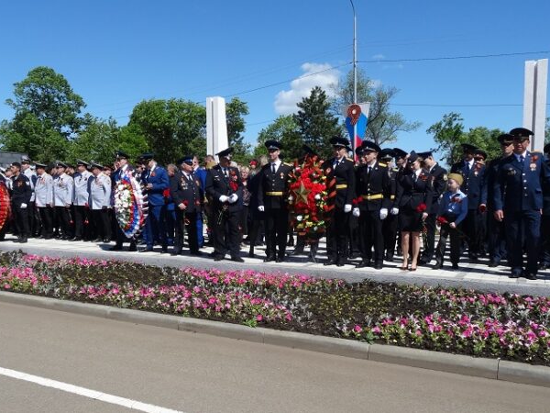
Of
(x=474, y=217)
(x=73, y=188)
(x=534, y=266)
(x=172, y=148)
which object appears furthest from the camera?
(x=172, y=148)

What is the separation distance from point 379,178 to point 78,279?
5.36 meters

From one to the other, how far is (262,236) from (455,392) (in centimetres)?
902

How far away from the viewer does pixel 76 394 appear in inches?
169

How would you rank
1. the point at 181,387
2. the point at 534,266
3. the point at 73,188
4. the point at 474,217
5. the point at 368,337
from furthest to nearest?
1. the point at 73,188
2. the point at 474,217
3. the point at 534,266
4. the point at 368,337
5. the point at 181,387

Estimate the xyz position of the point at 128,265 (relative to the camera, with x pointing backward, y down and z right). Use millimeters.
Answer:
(-9965, 1129, -2792)

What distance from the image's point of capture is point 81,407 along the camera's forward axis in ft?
13.2

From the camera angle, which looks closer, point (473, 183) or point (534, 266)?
point (534, 266)

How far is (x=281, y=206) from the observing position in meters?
9.66

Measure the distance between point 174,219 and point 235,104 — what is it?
5702 cm

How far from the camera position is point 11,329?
6431 mm

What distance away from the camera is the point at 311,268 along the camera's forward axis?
8.74m

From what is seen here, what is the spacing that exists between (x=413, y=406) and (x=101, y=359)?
3.04 meters

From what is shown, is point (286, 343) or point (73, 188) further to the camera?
point (73, 188)

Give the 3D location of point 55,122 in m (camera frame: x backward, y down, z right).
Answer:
(-57.60, -9.32, -24.39)

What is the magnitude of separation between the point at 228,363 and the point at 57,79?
2327 inches

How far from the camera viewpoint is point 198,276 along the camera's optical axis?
28.7ft

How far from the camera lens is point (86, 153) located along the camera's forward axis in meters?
54.5

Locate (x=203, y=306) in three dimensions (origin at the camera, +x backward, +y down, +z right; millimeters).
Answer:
(-6796, 1287, -920)

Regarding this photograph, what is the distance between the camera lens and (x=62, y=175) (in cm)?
1373

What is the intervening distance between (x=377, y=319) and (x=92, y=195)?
357 inches

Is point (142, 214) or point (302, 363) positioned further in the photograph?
point (142, 214)

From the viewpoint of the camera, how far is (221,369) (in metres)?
5.00
